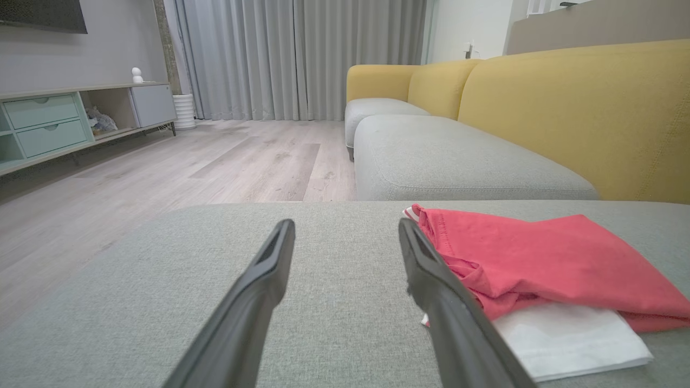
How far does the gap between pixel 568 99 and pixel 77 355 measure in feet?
3.720

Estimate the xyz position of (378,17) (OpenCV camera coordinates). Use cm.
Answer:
(39.1, -204.3, 310.1)

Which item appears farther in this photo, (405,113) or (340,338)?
(405,113)

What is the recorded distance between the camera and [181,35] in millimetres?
3118

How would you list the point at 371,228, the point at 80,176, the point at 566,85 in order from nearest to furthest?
the point at 371,228, the point at 566,85, the point at 80,176

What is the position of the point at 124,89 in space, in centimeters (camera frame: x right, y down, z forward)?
(-166.1, -79.2, 196.3)

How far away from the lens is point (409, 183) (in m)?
0.609

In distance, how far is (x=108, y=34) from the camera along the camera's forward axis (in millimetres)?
2128

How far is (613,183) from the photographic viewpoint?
629 millimetres

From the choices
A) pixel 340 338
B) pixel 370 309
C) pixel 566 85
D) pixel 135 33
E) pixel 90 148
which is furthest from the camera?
pixel 135 33

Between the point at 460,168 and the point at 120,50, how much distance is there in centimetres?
301.8

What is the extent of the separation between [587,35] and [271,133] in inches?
94.51

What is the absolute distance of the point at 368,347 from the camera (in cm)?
18.2

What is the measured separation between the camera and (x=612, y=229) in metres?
0.333

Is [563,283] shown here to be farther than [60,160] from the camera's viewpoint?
No

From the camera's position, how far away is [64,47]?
176.3 cm

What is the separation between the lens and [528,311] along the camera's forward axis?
0.669 ft

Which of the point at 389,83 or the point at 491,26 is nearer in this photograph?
the point at 491,26

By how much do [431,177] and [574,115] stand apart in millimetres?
523

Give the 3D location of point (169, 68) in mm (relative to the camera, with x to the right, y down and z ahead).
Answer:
(-1759, -1261, 2639)

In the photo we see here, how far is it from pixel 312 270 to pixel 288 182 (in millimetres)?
1255

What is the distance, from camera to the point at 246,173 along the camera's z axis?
1.598 metres

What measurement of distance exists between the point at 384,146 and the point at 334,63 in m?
2.823
